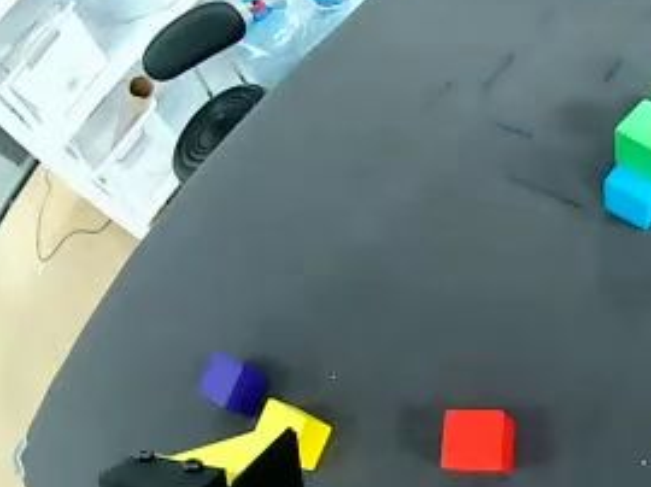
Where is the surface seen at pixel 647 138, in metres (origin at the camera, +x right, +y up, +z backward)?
(0.162, 0.056, -0.218)

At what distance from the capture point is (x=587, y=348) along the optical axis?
240 millimetres

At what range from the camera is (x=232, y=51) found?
1.36 m

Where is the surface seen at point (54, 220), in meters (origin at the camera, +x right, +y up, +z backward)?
(-1.404, 0.112, -2.317)

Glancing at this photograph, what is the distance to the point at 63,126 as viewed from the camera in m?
1.32

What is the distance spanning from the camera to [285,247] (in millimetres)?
383

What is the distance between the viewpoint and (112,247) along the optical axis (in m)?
1.90

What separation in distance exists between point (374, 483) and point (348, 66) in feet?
1.18

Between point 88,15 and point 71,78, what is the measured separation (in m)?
0.38

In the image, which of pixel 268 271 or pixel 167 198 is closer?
pixel 268 271

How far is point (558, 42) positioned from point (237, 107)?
39.79 inches

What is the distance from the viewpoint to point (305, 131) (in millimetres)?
441

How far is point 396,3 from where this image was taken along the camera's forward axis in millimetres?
486

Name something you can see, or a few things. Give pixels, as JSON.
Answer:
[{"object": "yellow cube", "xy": [300, 423]}]

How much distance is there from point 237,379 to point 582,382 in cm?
20.4

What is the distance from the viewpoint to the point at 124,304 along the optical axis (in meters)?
0.46

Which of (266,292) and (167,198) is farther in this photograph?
(167,198)

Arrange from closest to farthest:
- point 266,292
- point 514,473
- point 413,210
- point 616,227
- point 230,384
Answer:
point 514,473 < point 616,227 < point 230,384 < point 413,210 < point 266,292
